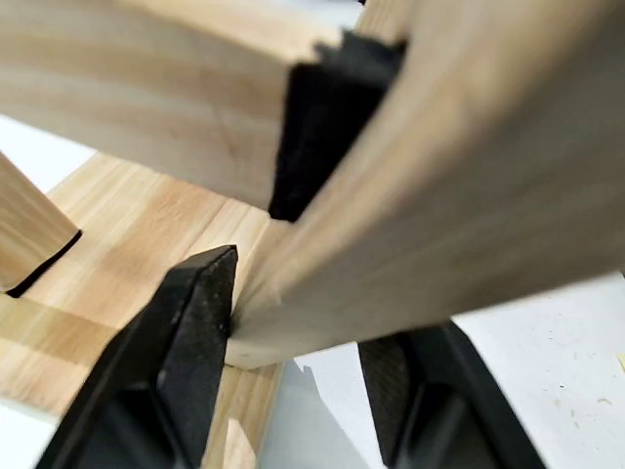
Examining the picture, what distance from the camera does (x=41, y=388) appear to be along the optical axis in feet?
0.435

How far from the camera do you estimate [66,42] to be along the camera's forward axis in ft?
0.165

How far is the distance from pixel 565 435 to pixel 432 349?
17.8 cm

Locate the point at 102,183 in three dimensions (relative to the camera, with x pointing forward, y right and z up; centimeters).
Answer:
(20.9, -14.7, 4.5)

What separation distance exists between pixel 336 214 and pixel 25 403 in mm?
171

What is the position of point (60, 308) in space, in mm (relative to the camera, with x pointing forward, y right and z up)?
(153, -130, -32)

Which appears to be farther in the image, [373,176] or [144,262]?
[144,262]

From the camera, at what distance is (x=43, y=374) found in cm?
13.6

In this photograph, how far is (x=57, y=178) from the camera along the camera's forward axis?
0.215 meters

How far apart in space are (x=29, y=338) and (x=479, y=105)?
199 mm

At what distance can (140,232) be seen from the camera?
0.190 m

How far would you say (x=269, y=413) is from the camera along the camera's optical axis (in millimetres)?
146

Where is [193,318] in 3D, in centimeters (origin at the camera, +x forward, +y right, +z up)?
(6.6, -2.6, -1.6)

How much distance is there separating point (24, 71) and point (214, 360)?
7.6 cm

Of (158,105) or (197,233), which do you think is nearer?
(158,105)

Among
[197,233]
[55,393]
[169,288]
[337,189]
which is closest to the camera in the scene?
[337,189]

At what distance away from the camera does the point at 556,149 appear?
3.0 cm

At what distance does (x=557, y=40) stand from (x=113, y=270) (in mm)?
201

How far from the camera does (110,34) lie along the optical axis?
0.153 ft

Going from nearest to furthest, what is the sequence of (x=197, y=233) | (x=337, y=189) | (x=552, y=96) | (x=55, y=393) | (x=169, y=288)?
(x=552, y=96)
(x=337, y=189)
(x=169, y=288)
(x=55, y=393)
(x=197, y=233)

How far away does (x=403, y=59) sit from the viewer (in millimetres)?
41

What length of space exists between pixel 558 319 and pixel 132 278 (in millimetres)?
284

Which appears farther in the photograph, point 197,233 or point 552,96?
point 197,233
